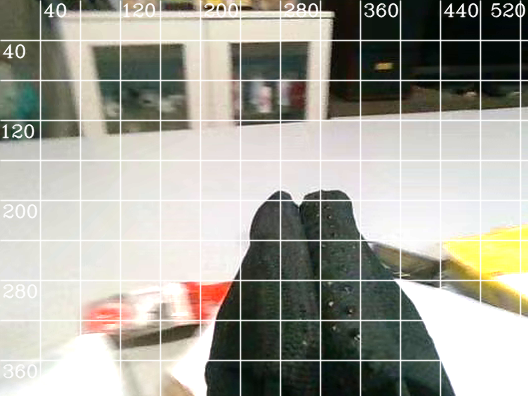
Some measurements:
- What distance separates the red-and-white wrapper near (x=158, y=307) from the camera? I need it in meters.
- approximately 0.276 m
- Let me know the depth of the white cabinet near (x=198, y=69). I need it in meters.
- approximately 1.038 m
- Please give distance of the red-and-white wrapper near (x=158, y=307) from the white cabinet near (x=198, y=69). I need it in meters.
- approximately 0.869 m
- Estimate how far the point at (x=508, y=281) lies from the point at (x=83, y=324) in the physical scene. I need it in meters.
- approximately 0.297 m
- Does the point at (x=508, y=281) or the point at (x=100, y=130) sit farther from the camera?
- the point at (x=100, y=130)
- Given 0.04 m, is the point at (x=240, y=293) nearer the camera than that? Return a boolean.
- false
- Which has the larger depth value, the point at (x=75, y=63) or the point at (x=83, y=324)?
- the point at (x=75, y=63)
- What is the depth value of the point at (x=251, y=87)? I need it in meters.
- approximately 1.106 m
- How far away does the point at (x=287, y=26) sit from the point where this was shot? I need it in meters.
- approximately 1.028 m
